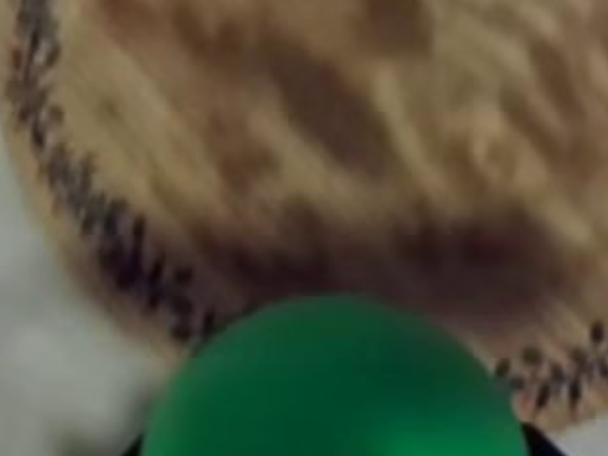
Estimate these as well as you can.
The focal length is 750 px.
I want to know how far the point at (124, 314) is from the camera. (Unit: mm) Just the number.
285
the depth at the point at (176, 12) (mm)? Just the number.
265
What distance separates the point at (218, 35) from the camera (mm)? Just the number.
264
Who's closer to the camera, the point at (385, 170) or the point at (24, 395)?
point at (385, 170)
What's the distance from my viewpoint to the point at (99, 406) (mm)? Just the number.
297
